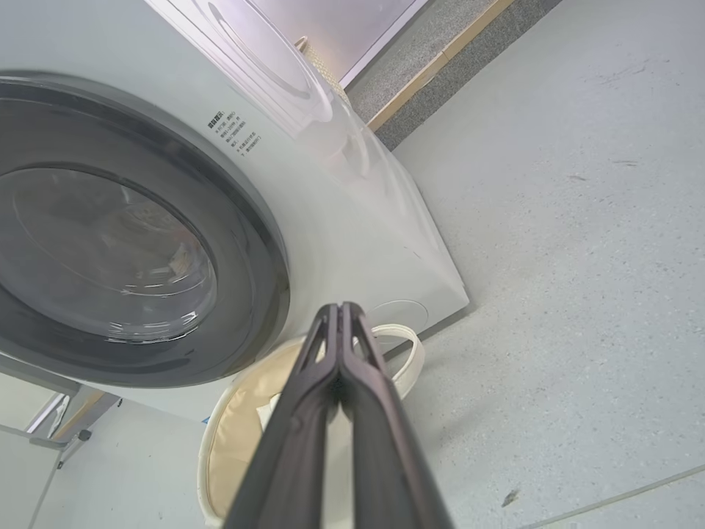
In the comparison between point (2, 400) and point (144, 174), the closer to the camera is point (144, 174).
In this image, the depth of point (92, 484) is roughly 140cm.
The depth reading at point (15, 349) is 49cm.
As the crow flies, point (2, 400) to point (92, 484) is 88cm.
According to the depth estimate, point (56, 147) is 33cm from the camera.
